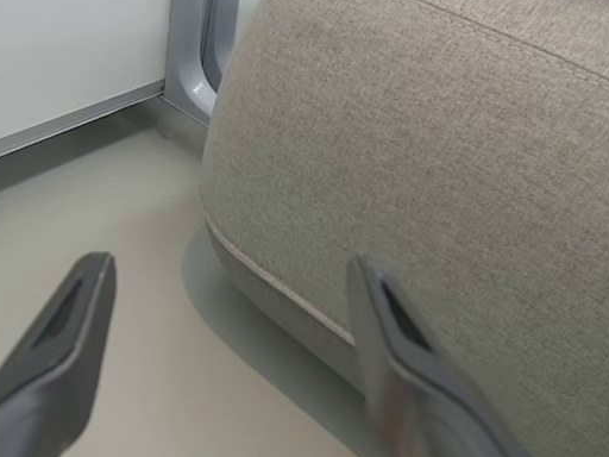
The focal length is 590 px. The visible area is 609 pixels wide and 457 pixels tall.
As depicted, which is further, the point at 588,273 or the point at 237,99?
the point at 237,99

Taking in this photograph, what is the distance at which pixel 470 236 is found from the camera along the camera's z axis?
32.5cm

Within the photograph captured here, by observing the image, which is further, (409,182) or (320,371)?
(320,371)

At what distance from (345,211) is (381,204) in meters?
0.026

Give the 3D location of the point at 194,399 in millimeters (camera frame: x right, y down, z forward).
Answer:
(-88, 140, 468)

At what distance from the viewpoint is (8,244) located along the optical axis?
52.8 centimetres

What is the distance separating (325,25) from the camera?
34.7cm

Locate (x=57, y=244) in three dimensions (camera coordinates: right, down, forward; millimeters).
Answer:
(-240, 15, 545)

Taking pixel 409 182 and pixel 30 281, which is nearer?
pixel 409 182

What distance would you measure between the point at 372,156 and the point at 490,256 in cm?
8.3

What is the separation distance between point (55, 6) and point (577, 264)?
0.465 metres

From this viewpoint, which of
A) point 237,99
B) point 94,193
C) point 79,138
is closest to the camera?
point 237,99

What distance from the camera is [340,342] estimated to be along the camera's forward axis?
0.422 meters

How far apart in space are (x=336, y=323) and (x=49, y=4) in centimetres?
37.6

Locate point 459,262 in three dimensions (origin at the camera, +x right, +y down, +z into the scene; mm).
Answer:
(85, 18, 335)

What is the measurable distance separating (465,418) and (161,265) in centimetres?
51.5

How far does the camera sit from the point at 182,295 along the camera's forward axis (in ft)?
1.786

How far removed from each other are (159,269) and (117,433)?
0.178 metres

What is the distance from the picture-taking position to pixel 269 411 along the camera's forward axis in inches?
18.89

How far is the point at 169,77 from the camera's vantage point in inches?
26.89

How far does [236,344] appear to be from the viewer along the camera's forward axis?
0.519m

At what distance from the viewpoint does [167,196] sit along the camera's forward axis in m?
0.639

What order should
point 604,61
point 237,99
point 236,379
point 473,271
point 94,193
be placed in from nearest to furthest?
1. point 604,61
2. point 473,271
3. point 237,99
4. point 236,379
5. point 94,193
